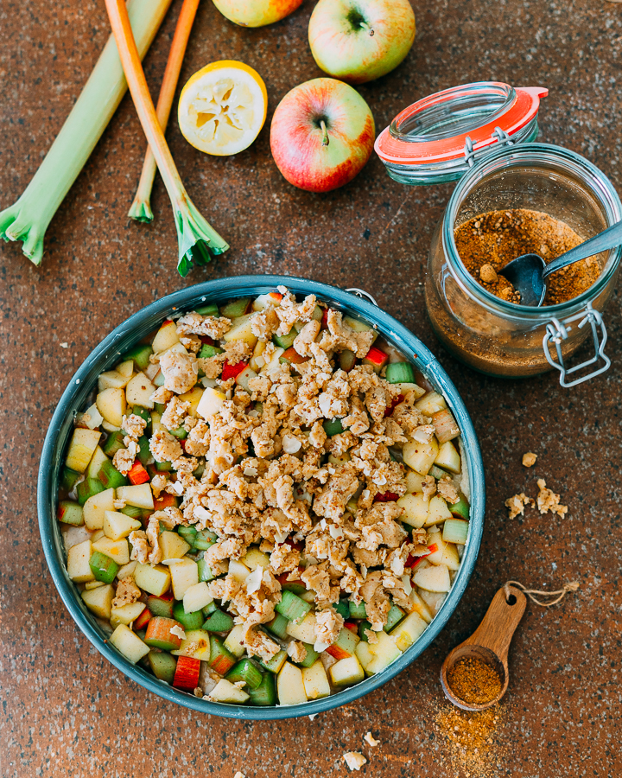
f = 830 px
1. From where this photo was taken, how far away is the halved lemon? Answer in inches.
20.7
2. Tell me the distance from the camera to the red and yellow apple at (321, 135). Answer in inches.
19.7
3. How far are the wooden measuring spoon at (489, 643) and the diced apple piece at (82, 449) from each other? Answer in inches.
10.7
